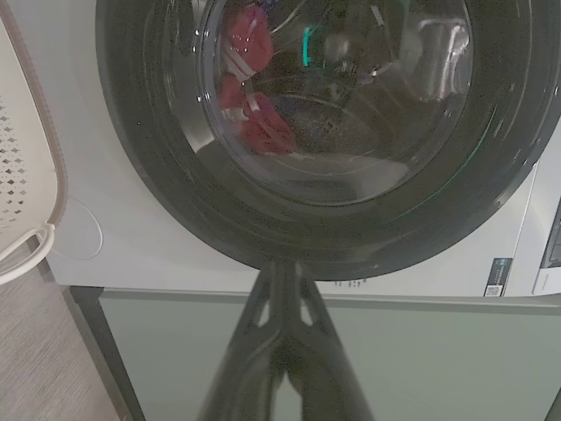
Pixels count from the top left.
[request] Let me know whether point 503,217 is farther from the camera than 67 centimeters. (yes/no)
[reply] no
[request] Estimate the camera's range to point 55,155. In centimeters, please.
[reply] 52.8 centimeters
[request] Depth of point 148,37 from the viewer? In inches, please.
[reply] 18.4 inches
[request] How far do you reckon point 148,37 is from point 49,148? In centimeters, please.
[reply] 19.4 centimeters
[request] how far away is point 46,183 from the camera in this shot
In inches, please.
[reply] 21.0 inches
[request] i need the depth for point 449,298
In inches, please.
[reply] 24.0 inches
